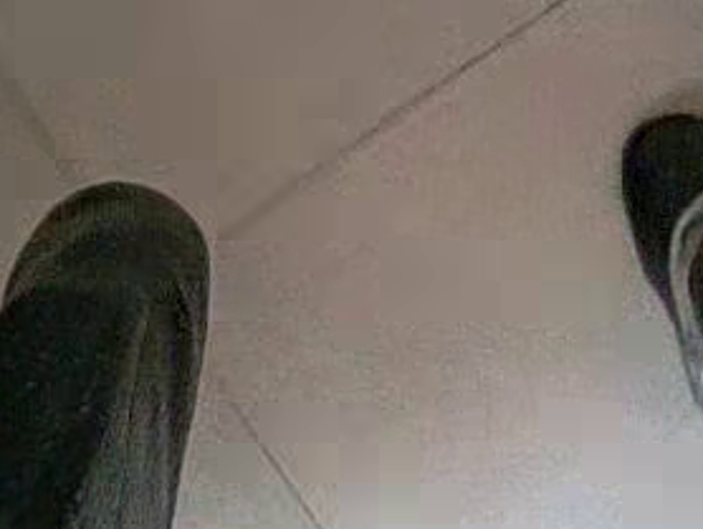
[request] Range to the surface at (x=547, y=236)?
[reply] It's roughly 0.621 m from the lens.
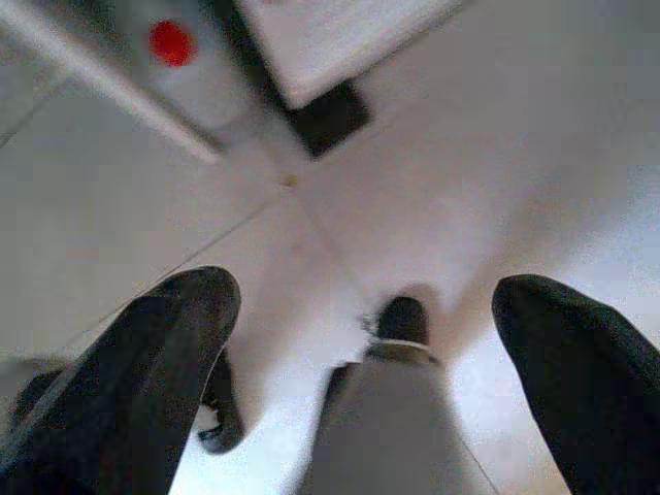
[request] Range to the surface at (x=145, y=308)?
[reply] It's roughly 0.071 m from the lens.
